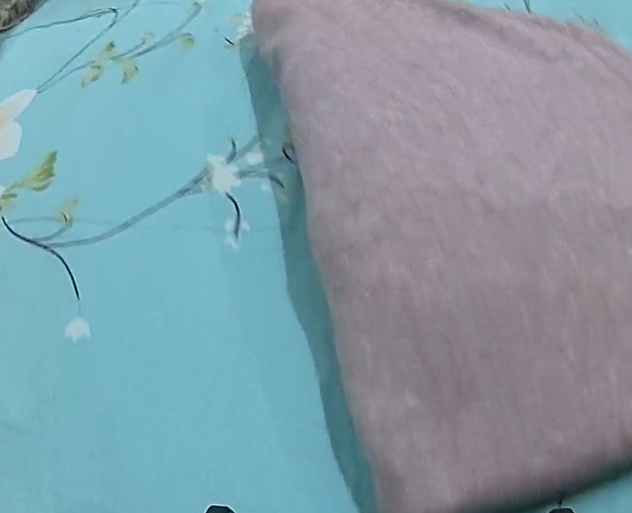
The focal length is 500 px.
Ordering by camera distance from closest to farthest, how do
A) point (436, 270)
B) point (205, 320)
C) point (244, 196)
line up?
point (436, 270) → point (205, 320) → point (244, 196)

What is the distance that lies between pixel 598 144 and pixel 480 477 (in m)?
0.18

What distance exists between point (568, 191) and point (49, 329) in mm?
235

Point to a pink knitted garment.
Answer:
[523,242]

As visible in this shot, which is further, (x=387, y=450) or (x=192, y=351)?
(x=192, y=351)

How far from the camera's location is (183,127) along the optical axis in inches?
11.05

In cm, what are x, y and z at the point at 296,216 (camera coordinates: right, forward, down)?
(-1.0, 23.8, -1.9)

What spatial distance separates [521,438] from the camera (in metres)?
0.14

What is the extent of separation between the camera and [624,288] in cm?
17.7

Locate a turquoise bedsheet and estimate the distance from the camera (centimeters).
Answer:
(35,405), 18.0 centimeters

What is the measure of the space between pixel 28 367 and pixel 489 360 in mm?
188

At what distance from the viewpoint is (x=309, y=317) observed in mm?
203

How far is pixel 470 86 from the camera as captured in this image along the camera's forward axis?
0.24m

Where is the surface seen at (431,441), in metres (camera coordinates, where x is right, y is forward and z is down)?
(0.034, 0.140, 0.055)

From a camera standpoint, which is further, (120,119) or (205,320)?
(120,119)

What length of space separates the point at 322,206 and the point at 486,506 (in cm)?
12.0

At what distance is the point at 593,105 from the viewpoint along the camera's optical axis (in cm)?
24.0

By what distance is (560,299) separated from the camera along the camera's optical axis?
0.17 meters

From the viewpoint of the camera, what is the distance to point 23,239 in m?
0.24
